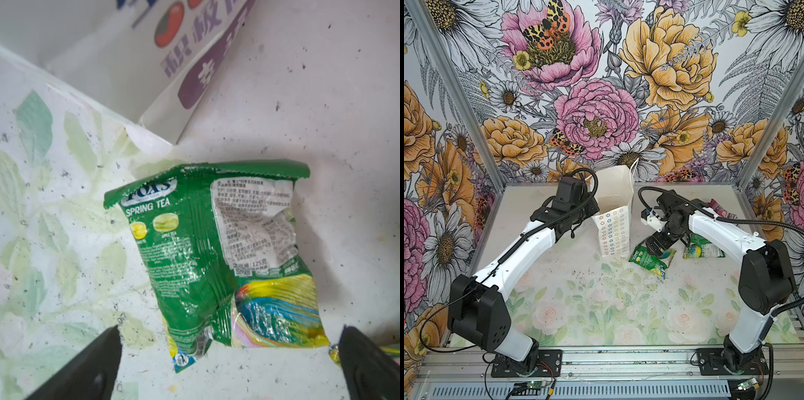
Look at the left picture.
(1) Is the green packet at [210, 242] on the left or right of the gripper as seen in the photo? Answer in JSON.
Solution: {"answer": "left"}
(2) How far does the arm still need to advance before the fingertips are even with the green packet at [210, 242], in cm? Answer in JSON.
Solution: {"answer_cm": 5.2}
